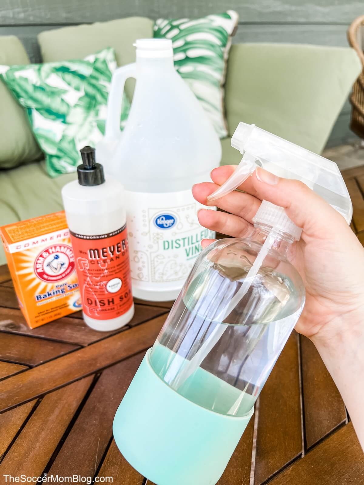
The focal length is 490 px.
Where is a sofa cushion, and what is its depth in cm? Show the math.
Position in the image: (97, 41)
Edges: (40, 45), (152, 36)
Size in the image = √((152 - 40)² + (45 - 36)²) = 112 px
Real size ≈ 36.2 cm
Depth = focal length × real size / size in the image = 490 × 36.2 / 112 = 158.4 cm
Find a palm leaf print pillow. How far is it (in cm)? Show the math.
Position in the image: (202, 58)
Edges: (193, 21), (222, 137)
Size in the image = √((222 - 193)² + (137 - 21)²) = 120 px
Real size ≈ 39.9 cm
Depth = focal length × real size / size in the image = 490 × 39.9 / 120 = 162.9 cm
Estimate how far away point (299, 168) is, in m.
0.677
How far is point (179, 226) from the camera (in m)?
0.927
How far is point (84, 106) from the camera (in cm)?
141.7
